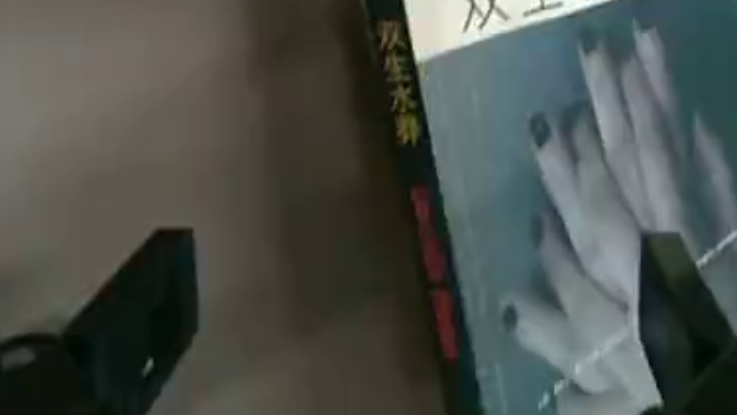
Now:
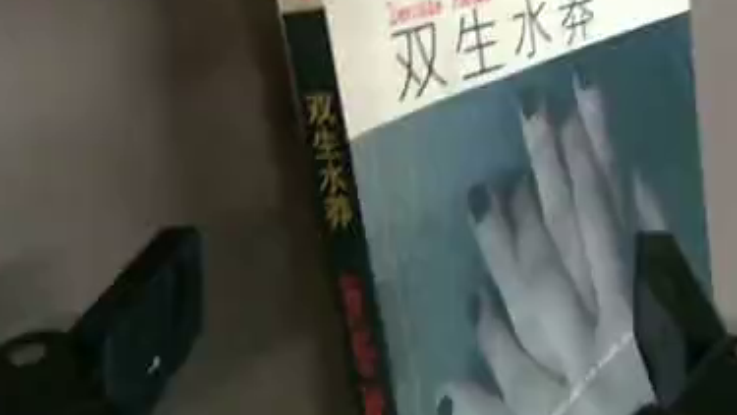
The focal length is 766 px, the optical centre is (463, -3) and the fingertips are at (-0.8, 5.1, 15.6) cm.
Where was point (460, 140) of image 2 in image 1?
[521, 71]
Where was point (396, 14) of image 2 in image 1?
out of view
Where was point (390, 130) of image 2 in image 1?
[454, 57]
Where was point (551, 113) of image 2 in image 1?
[610, 51]
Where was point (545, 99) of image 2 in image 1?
[604, 38]
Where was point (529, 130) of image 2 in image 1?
[588, 67]
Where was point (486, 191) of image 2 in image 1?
[547, 122]
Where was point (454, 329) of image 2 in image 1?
[518, 246]
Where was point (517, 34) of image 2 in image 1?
out of view
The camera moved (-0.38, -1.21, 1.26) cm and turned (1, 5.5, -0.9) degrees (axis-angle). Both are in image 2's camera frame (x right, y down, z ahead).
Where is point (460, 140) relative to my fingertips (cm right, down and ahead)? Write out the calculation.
Same point in image 1: (521, 71)
Lens distortion: small
With the camera's turn undone = (521, 71) rotated by (-1, -5.5, 0.9) degrees = (446, 85)
Parallax in y = 85 - 140 = -55 px
Pixels from centre = 85 - (-3) = 88 px
Depth = (focal length * move down - pixels from centre * move ahead) / parallax = (766 * (-1.21) - 88 * 1.26) / (-55) = (-926.86 - 110.88) / (-55) = -1037.74 / (-55) = 18.9 cm
Right of the camera = (x - centre x) * depth / focal length = (460 - 463) * 18.9 / 766 = -0.1 cm
Down from the camera = (y - centre y) * depth / focal length = (140 - (-3)) * 18.9 / 766 = 3.5 cm
Offset = (right, down, depth) - fingertips = (-0.1, 3.5, 18.9) - (-0.8, 5.1, 15.6) = (0.7, -1.6, 3.3) cm
Between the fingers? no
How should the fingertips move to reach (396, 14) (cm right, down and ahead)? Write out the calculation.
Same point in image 1: out of view, so can't triangulate
Depth by eye ~ 17.4 cm
Right of the camera = (x - centre x) * depth / focal length = (396 - 463) * 17.4 / 766 = -1.5 cm
Down from the camera = (y - centre y) * depth / focal length = (14 - (-3)) * 17.4 / 766 = 0.4 cm
Offset = (right, down, depth) - fingertips = (-1.5, 0.4, 17.4) - (-0.8, 5.1, 15.6) = (-0.7, -4.7, 1.8) cm
Between the fingers? no
